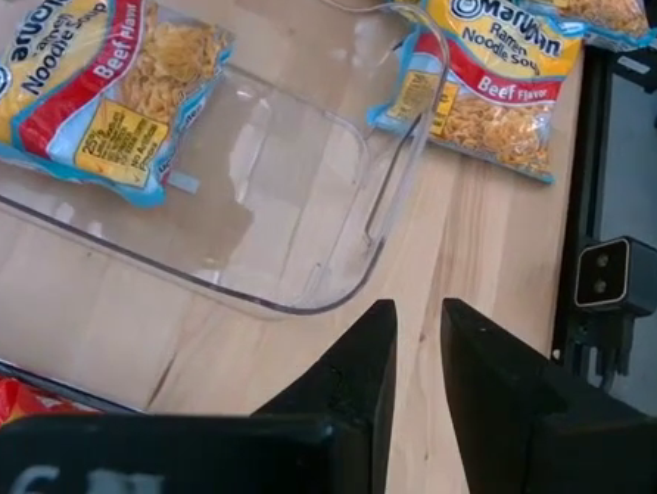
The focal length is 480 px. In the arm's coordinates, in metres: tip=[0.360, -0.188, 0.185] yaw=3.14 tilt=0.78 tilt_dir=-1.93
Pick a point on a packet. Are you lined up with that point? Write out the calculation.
Packet: at (83, 103)
Spot straight below the gripper: (284, 379)
Error right in the picture ≈ -0.119 m
Error up in the picture ≈ 0.128 m
Picture right, in the arm's axes = (cos(yaw), sin(yaw)) = (cos(3.14), sin(3.14)) = (-1.000, 0.002)
Picture up, in the arm's axes = (-sin(yaw), cos(yaw)) = (-0.002, -1.000)
Move = error right × picture right + error up × picture up = -0.119 × (-1.000, 0.002) + 0.128 × (-0.002, -1.000) = (0.119, -0.128) m
Target = tip + move = (0.360, -0.188) + (0.119, -0.128) = (0.479, -0.316) m
Length of the move = √(0.119² + (-0.128)²) = 0.175 m
Lined up (within 0.02 m)? 0.175 ≥ 0.02, so no
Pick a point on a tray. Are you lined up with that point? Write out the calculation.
Tray: at (270, 238)
Spot straight below the gripper: (284, 379)
Error right in the picture ≈ -0.014 m
Error up in the picture ≈ 0.084 m
Picture right, in the arm's axes = (cos(yaw), sin(yaw)) = (cos(3.14), sin(3.14)) = (-1.000, 0.002)
Picture up, in the arm's axes = (-sin(yaw), cos(yaw)) = (-0.002, -1.000)
Move = error right × picture right + error up × picture up = -0.014 × (-1.000, 0.002) + 0.084 × (-0.002, -1.000) = (0.014, -0.084) m
Target = tip + move = (0.360, -0.188) + (0.014, -0.084) = (0.374, -0.272) m
Length of the move = √(0.014² + (-0.084)²) = 0.085 m
Lined up (within 0.02 m)? 0.085 ≥ 0.02, so no
